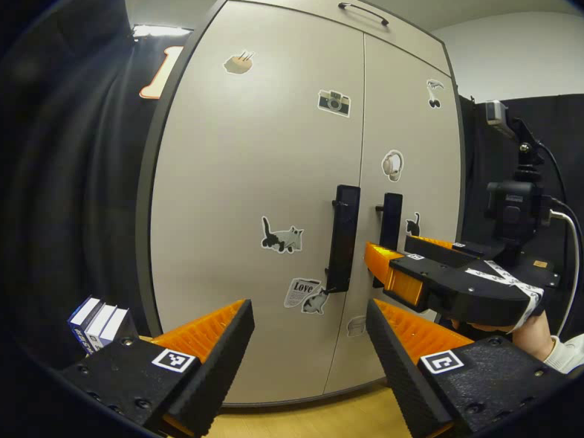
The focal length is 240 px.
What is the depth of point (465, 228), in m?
1.043
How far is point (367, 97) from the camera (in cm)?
32.1
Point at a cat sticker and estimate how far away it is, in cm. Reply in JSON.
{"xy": [281, 241], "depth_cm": 27.1}
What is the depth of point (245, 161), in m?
0.255
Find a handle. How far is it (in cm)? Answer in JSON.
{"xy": [347, 192], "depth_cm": 26.6}
